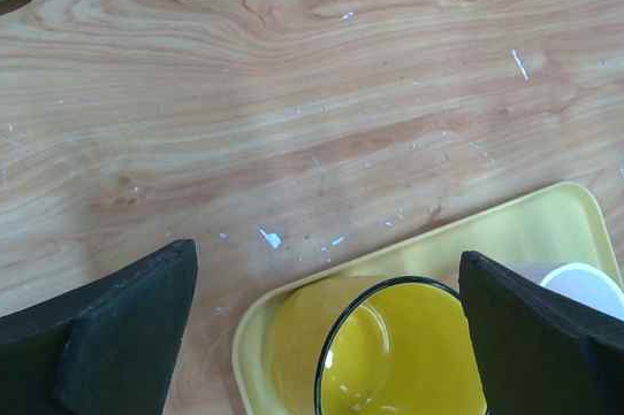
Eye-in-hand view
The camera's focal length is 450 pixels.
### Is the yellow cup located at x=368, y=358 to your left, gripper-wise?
No.

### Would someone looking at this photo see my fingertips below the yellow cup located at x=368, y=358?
No.

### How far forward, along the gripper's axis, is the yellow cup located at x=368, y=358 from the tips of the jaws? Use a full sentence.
To be level with the yellow cup located at x=368, y=358, the gripper must still advance 0.6 in.

